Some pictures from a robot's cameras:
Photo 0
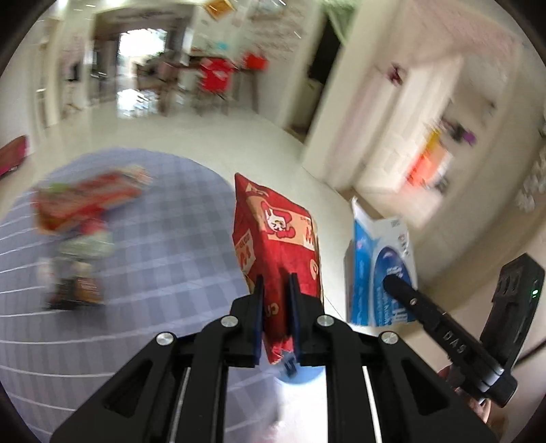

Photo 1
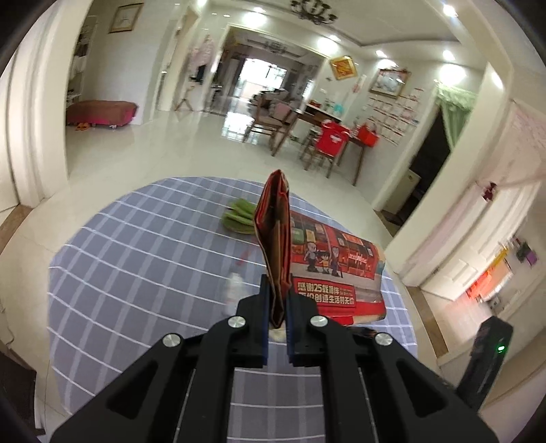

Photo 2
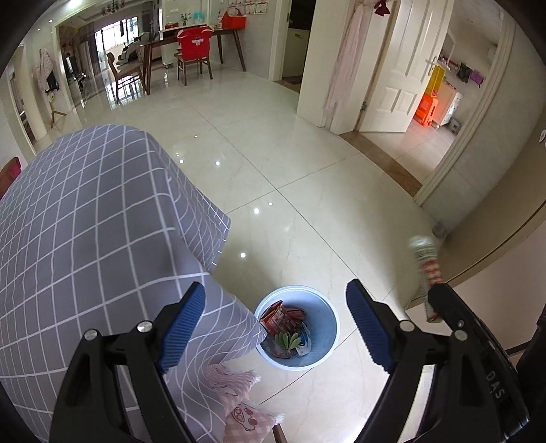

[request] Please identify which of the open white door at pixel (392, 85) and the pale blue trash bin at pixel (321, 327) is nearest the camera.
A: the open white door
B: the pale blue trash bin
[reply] B
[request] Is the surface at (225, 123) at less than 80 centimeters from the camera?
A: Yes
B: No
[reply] B
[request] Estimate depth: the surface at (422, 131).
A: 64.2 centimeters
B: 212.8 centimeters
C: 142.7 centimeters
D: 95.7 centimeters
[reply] B
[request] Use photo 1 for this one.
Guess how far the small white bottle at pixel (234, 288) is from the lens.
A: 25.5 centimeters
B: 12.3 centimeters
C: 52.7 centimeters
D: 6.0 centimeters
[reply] A
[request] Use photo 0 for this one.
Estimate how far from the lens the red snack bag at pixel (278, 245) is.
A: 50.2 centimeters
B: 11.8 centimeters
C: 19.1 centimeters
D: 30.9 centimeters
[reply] B
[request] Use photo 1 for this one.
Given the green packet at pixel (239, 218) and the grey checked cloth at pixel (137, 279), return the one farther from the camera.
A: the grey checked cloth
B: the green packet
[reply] B
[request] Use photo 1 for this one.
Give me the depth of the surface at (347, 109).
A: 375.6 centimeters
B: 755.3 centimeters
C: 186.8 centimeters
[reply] A
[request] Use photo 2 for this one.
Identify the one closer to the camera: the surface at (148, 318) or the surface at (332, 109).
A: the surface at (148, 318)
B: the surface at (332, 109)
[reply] A
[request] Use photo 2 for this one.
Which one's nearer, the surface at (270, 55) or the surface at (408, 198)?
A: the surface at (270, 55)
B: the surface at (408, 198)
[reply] B
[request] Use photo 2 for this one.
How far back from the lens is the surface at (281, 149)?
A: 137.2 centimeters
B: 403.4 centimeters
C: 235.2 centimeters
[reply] A
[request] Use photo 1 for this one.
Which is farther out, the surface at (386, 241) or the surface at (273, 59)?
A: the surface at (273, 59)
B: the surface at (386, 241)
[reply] A
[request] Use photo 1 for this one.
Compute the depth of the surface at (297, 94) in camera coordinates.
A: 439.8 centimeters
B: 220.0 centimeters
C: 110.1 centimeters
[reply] A
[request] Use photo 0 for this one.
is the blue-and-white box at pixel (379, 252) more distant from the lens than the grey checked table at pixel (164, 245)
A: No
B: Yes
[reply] A
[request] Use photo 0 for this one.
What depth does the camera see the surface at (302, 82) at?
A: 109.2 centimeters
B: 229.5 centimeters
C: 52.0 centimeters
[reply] B
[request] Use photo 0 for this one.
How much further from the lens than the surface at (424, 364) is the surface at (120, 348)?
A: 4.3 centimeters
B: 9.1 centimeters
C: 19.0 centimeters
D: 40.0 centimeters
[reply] B
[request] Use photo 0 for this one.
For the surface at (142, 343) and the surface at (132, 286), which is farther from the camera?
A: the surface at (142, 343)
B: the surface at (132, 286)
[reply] B
